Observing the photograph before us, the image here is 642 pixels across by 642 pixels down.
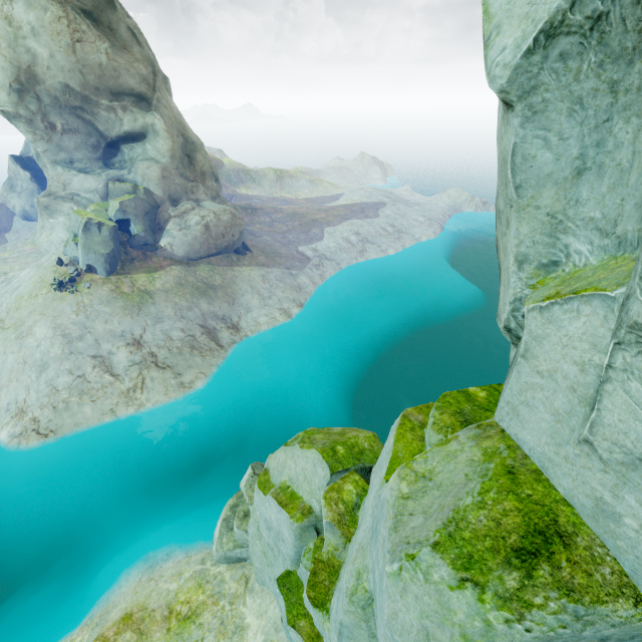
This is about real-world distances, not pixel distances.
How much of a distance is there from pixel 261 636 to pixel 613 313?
15.0 metres

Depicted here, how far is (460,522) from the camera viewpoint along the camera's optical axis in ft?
8.45

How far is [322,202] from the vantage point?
5928cm

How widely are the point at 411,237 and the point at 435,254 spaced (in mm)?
4508

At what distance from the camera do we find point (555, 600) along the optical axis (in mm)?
2086

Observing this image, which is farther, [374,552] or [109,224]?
[109,224]

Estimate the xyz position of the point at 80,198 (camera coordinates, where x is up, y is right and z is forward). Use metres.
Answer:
(10.84, -21.20, 28.33)

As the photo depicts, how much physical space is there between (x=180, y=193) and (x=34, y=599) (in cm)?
3021

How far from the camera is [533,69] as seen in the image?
2.06m

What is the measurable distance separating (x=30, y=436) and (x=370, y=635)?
82.4 ft

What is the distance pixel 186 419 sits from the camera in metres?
22.9

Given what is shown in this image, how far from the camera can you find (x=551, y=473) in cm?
250

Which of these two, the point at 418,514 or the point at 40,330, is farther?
the point at 40,330

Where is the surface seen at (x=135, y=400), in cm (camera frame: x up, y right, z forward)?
(-559, -1298, 2252)

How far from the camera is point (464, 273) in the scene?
5778cm

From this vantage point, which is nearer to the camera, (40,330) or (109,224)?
(40,330)

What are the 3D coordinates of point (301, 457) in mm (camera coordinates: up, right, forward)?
(-4209, -601, 9867)

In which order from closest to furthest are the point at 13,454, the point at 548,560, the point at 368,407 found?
the point at 548,560, the point at 13,454, the point at 368,407

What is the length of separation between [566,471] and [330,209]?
2090 inches

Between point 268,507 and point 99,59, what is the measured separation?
37.5 metres

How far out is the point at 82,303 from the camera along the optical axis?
23.8m

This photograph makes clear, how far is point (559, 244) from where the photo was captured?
2506mm

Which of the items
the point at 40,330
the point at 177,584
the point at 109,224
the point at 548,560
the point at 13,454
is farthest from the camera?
the point at 109,224
